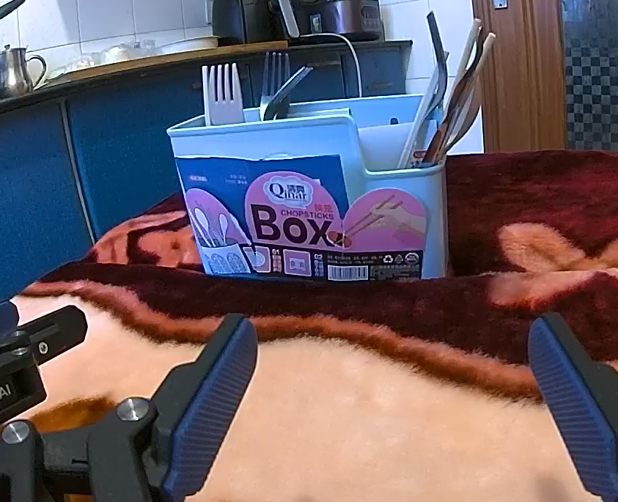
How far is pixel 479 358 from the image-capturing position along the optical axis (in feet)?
0.65

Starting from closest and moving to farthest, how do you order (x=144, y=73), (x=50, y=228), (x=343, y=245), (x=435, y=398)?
(x=435, y=398) → (x=343, y=245) → (x=50, y=228) → (x=144, y=73)

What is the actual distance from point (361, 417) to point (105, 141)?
0.76 m

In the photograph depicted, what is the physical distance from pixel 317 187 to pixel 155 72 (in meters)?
0.71

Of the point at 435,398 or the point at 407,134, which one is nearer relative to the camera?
the point at 435,398

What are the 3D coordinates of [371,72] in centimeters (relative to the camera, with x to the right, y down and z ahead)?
(19.3, -58.1, 138.0)

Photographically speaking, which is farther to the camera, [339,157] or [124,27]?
[124,27]

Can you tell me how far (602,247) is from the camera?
278 millimetres

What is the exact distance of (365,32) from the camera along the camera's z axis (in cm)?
140.9

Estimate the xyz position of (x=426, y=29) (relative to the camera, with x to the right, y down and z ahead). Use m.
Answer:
(0.404, -0.797, 1.440)

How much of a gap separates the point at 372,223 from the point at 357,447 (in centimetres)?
14.1

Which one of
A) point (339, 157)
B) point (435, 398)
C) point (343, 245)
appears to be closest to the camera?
point (435, 398)

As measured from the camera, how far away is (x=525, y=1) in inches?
45.52

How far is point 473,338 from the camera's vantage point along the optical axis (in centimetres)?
21.2

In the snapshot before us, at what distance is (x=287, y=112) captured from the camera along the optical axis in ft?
1.07

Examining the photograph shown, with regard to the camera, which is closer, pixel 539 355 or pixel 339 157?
pixel 539 355

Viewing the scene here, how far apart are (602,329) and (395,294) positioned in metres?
0.12

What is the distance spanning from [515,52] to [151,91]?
1.13 meters

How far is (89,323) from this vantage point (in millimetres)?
293

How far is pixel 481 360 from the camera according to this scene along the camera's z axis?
0.20 meters

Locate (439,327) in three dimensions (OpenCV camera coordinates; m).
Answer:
(0.067, 0.041, 0.226)

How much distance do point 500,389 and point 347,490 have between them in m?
0.08

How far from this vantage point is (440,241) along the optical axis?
28.2cm
